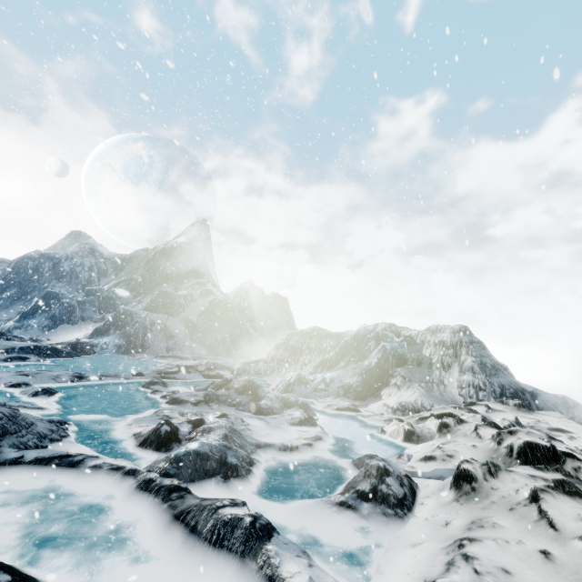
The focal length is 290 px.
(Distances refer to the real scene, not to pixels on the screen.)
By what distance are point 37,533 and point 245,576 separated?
3.05 m

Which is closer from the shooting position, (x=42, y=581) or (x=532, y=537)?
(x=42, y=581)

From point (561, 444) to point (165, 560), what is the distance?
869cm

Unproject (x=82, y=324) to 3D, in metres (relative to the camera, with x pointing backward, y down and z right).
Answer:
(-44.16, 5.04, -31.67)

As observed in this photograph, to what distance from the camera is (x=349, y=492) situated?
5.46 meters

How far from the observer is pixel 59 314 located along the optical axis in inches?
1674

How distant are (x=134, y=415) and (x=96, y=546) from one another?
6524 millimetres

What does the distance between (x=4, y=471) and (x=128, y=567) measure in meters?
3.47

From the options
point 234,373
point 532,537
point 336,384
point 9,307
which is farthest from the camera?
point 9,307

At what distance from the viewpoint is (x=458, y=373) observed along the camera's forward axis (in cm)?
1781

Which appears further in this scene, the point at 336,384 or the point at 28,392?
the point at 336,384

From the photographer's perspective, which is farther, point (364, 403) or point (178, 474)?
point (364, 403)

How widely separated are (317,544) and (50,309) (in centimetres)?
5287

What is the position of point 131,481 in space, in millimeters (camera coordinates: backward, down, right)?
(-5293, 3465, -2903)

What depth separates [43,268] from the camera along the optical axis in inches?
3108

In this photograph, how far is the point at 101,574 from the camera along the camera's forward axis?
3574 mm

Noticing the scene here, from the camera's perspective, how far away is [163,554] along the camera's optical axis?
3.78m

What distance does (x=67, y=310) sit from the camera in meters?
44.0

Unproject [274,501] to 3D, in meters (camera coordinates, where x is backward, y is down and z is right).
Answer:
(-5.52, 3.99, -0.32)

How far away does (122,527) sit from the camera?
172 inches

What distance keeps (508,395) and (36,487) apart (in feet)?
64.5

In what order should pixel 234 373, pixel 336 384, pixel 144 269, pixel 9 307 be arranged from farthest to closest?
pixel 9 307, pixel 144 269, pixel 234 373, pixel 336 384

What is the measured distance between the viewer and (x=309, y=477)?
694 centimetres
